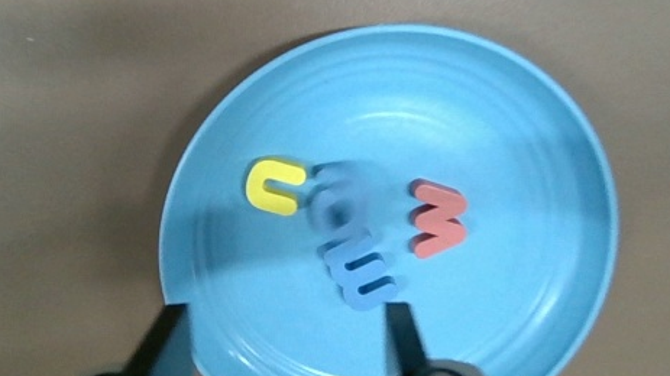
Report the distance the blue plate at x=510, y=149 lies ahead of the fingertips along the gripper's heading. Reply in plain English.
In the pointing direction, the distance still to close between the jaws and the blue plate at x=510, y=149 is 9.1 centimeters.
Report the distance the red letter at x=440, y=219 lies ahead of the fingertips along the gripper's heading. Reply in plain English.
In the pointing direction, the distance still to close between the jaws and the red letter at x=440, y=219 is 8.9 centimeters.
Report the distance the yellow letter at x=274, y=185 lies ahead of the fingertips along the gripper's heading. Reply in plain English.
In the pointing direction, the distance still to close between the jaws and the yellow letter at x=274, y=185 is 8.8 centimeters.
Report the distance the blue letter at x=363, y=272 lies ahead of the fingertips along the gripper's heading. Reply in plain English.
In the pointing direction, the distance still to close between the jaws and the blue letter at x=363, y=272 is 9.1 centimeters.
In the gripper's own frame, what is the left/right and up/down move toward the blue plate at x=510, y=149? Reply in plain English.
To line the gripper up with the blue plate at x=510, y=149 in its own frame, it should move 9.5 centimeters to the right and 3.7 centimeters up.
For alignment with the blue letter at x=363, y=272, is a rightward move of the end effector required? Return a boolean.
True
